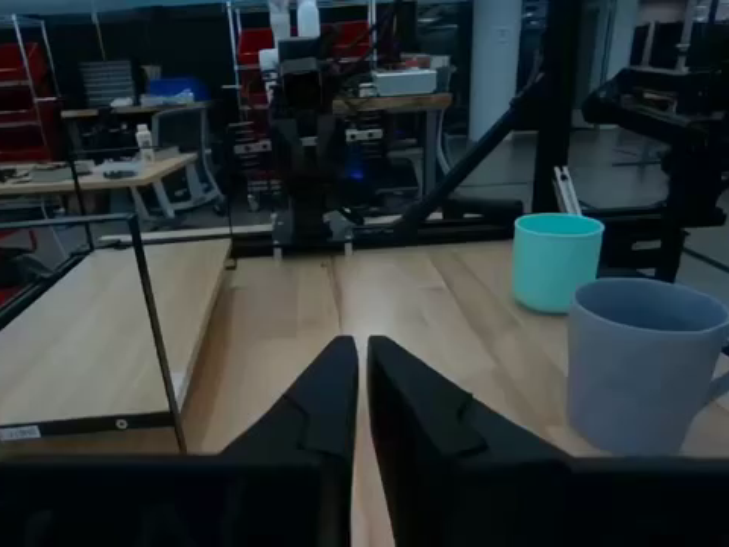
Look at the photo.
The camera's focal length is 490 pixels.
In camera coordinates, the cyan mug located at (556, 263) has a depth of 0.53 metres.
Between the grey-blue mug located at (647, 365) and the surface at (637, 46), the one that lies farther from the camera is the surface at (637, 46).
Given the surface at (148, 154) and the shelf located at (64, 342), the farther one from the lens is the surface at (148, 154).
